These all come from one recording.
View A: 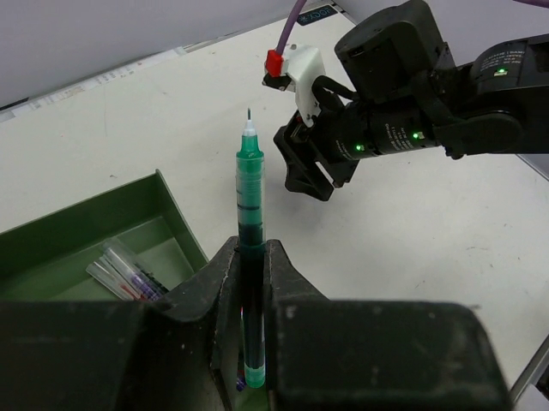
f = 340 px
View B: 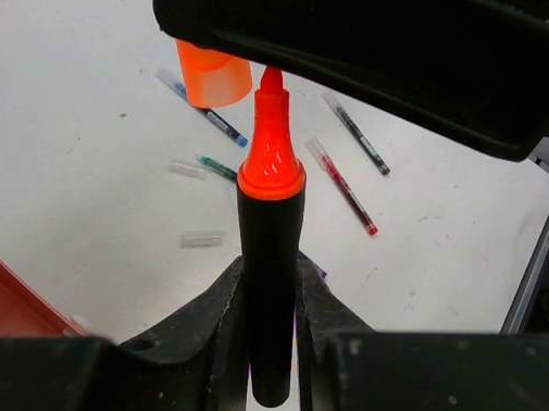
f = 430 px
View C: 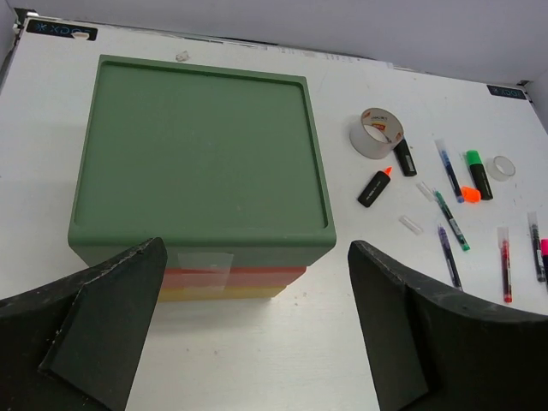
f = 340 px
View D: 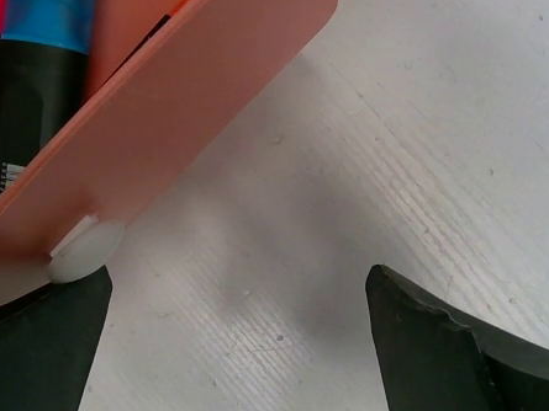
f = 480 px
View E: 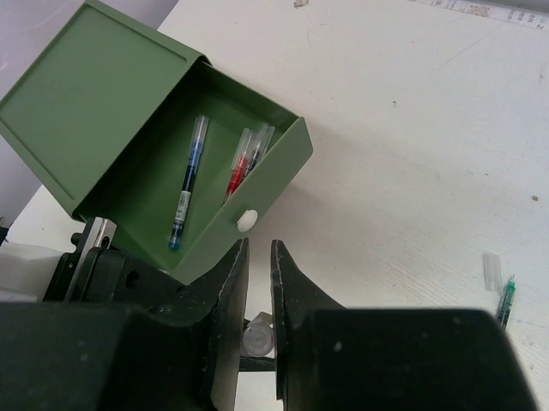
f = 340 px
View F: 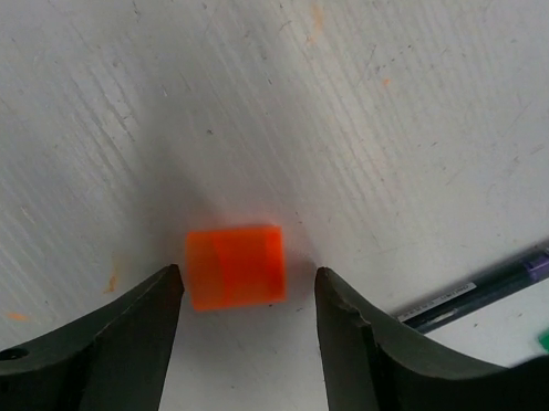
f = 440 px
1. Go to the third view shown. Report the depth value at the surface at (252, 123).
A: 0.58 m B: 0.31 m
B: 0.31 m
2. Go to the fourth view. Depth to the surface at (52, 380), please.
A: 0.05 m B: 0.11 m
B: 0.11 m
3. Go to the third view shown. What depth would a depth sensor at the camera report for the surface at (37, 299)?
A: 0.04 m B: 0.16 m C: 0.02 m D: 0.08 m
D: 0.08 m
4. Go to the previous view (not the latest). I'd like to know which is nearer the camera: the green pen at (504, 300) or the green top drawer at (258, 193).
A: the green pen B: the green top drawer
B: the green top drawer
